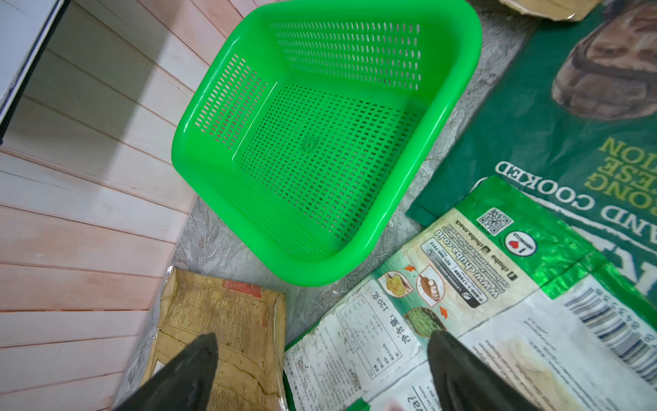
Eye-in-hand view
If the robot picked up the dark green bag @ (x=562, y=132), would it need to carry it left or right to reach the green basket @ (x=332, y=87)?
left
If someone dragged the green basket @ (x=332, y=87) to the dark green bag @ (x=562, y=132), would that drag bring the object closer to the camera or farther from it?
closer
